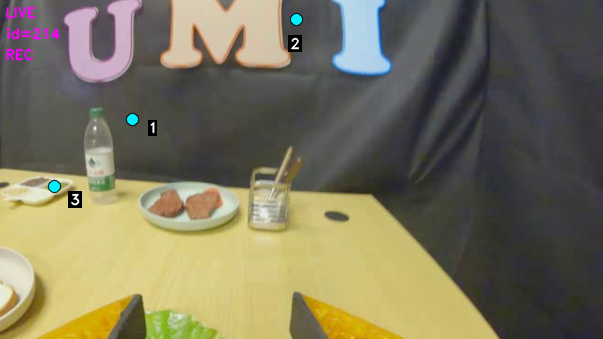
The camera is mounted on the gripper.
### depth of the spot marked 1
roughly 83.7 centimetres

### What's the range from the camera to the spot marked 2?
roughly 81.4 centimetres

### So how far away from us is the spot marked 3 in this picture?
roughly 57.6 centimetres

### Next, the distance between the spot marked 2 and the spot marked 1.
roughly 62.6 centimetres

